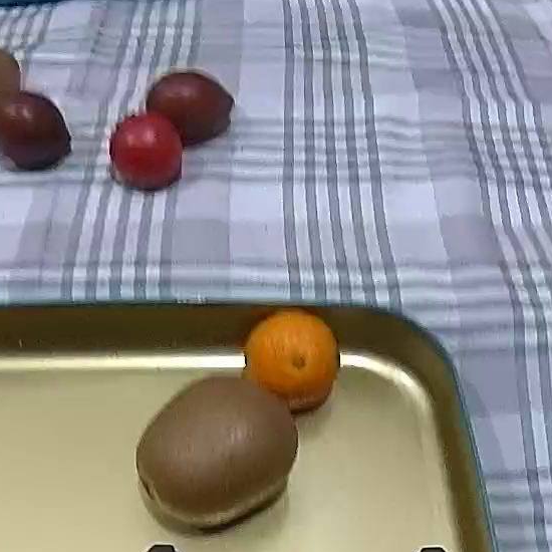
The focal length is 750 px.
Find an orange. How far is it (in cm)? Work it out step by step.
Location: (291, 358)
Endpoints: (255, 325), (334, 387)
Span in the image = sqrt((334 - 255)^2 + (387 - 325)^2) = 100 px
Real span: about 4.0 cm
Distance = focal length * real span / span in the image = 750 * 4.0 / 100 = 30.0 cm
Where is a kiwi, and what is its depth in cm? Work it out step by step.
Location: (218, 453)
Endpoints: (141, 492), (289, 412)
Span in the image = sqrt((289 - 141)^2 + (492 - 412)^2) = 168 px
Real span: about 6.1 cm
Distance = focal length * real span / span in the image = 750 * 6.1 / 168 = 27.2 cm
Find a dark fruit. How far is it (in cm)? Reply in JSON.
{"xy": [30, 129], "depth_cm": 33.1}
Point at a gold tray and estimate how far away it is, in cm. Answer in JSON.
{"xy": [443, 445], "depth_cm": 30.4}
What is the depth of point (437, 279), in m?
0.332
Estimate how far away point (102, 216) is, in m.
0.337
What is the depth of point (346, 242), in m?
0.340
